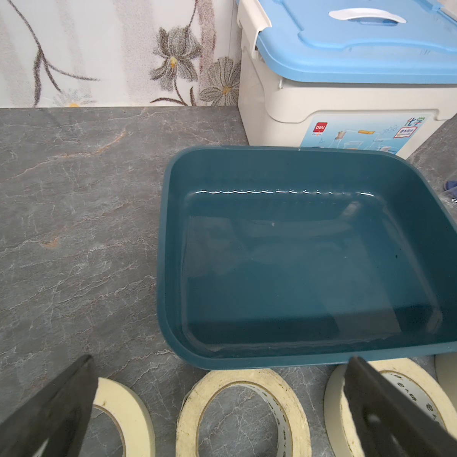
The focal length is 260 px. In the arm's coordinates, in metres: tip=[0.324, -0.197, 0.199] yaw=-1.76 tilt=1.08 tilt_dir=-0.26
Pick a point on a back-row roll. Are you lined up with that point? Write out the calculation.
Back-row roll: at (194, 404)
Going straight down, the gripper lands at: (195, 395)
Gap right in the picture ≈ 0.000 m
Gap up in the picture ≈ -0.006 m
Picture right, in the arm's axes = (cos(yaw), sin(yaw)) = (cos(-1.76), sin(-1.76)) = (-0.188, -0.982)
Picture up, in the arm's axes = (-sin(yaw), cos(yaw)) = (0.982, -0.188)
Move = gap right * picture right + gap up * picture up = 0.000 * (-0.188, -0.982) + (-0.006) * (0.982, -0.188) = (-0.006, 0.001) m
Target = tip + move = (0.324, -0.197) + (-0.006, 0.001) = (0.318, -0.196) m
Length of the move = sqrt((-0.006)^2 + 0.001^2) = 0.006 m
Lined up (within 0.02 m)? 0.006 < 0.02, so yes
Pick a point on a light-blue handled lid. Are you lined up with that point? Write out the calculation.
Light-blue handled lid: at (360, 51)
Going straight down, the gripper lands at: (195, 395)
Gap right in the picture ≈ 0.161 m
Gap up in the picture ≈ 0.298 m
Picture right, in the arm's axes = (cos(yaw), sin(yaw)) = (cos(-1.76), sin(-1.76)) = (-0.188, -0.982)
Picture up, in the arm's axes = (-sin(yaw), cos(yaw)) = (0.982, -0.188)
Move = gap right * picture right + gap up * picture up = 0.161 * (-0.188, -0.982) + 0.298 * (0.982, -0.188) = (0.262, -0.214) m
Target = tip + move = (0.324, -0.197) + (0.262, -0.214) = (0.586, -0.411) m
Length of the move = sqrt(0.262^2 + (-0.214)^2) = 0.338 m
Lined up (within 0.02 m)? 0.338 >= 0.02, so no
